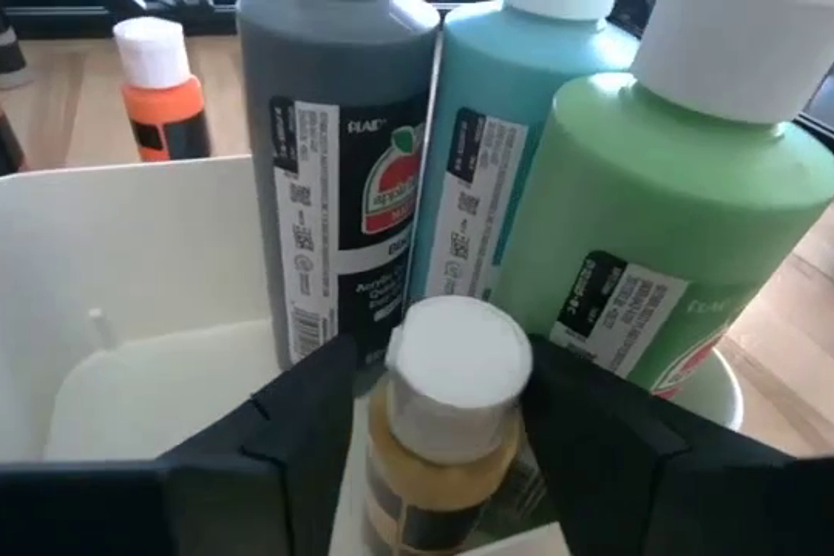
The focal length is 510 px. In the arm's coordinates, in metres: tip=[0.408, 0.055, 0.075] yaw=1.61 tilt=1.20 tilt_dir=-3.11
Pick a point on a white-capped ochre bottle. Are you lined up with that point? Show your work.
White-capped ochre bottle: pixel (456, 405)
Going straight down, the gripper lands at: (448, 358)
Offset right in the image ≈ -0.001 m
Offset up in the image ≈ -0.020 m
Image right, in the arm's axes = (cos(yaw), sin(yaw)) = (cos(1.61), sin(1.61)) = (-0.039, 0.999)
Image up, in the arm's axes = (-sin(yaw), cos(yaw)) = (-0.999, -0.039)
Move = offset right × image right + offset up × image up = -0.001 × (-0.039, 0.999) + (-0.020) × (-0.999, -0.039) = (0.020, 0.000) m
Goal = tip + move = (0.408, 0.055) + (0.020, 0.000) = (0.428, 0.055) m
Length of the move = √(0.020² + 0.000²) = 0.02000 m
Lined up (within 0.02 m)? 0.02000 ≥ 0.02, so no
